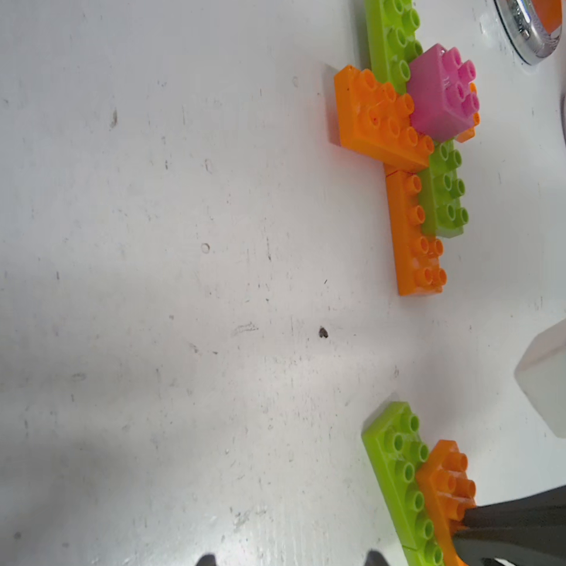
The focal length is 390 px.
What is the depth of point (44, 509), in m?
0.10
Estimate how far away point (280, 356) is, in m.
0.16
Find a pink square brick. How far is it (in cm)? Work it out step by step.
Pixel: (443, 91)
Edges: (411, 96), (472, 89)
Apparent span = √((472 − 411)² + (96 − 89)²) = 61 px
Actual span ≈ 3.4 cm
Distance from the camera = focal length × actual span / apparent span = 390 × 3.4 / 61 = 21.7 cm
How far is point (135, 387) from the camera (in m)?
0.12
